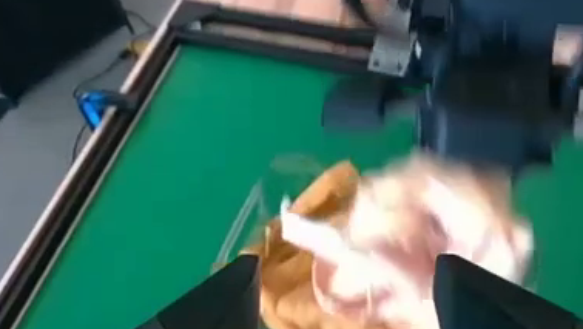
Tell me the distance between the camera and the point at <181, 101>. 66.9 centimetres
From where this photo was taken, how far away is the point at <50, 82>? 189.2 centimetres
For this image, is the camera closer to the point at <139, 68> or not, when compared with the point at <3, 39>? Write 1 for yes and 0 for no. 1
Which one is more in the foreground, the point at <125, 250> or the point at <116, 39>? The point at <125, 250>
How much distance separates the camera from the point at <293, 323>? 42.9 centimetres
What is the Euclidean distance between the point at <50, 82> and the point at <181, 101>? 145.4 centimetres
